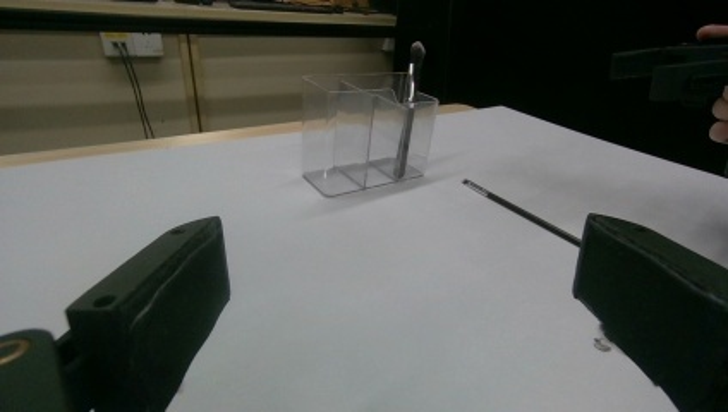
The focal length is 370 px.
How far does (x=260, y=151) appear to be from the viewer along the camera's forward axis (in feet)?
1.410

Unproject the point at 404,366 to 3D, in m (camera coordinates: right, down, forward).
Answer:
(0.022, 0.087, 0.202)

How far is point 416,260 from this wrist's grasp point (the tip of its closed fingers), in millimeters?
176

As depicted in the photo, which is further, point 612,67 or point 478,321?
point 612,67

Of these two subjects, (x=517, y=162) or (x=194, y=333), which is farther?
(x=517, y=162)

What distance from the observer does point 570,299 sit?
261mm

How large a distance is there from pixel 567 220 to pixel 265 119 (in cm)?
151.8

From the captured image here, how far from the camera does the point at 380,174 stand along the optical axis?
375 millimetres

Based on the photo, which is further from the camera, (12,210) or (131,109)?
(131,109)

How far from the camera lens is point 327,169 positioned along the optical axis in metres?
0.343

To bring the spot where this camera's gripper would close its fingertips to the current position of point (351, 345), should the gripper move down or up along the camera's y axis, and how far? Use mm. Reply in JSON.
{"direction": "down", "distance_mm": 71}

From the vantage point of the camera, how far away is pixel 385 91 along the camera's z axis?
380 millimetres

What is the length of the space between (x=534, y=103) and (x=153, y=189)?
1.096m

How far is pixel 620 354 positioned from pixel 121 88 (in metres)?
1.534

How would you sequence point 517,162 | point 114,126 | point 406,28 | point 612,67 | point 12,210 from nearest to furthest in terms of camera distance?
point 12,210, point 612,67, point 517,162, point 114,126, point 406,28

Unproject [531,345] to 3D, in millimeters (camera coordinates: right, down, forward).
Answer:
(100, 83, 222)

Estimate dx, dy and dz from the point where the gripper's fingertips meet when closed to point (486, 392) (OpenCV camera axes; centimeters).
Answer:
(5.4, 8.9, 7.9)

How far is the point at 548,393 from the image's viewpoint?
0.195 m

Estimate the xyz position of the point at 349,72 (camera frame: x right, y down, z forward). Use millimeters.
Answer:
(-75, -660, 1839)

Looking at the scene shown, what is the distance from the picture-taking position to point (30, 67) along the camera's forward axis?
111.6 cm

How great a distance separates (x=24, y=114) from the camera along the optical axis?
1154 millimetres

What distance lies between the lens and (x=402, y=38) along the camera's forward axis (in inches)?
57.93

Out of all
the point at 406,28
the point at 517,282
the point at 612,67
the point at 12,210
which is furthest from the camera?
the point at 406,28

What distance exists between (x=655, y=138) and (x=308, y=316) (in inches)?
37.91

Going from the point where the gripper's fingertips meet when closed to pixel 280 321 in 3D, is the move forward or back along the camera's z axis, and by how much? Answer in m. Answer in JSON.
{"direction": "forward", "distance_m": 0.107}

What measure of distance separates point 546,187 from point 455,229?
16.3cm

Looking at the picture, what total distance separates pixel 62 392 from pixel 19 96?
60.12 inches
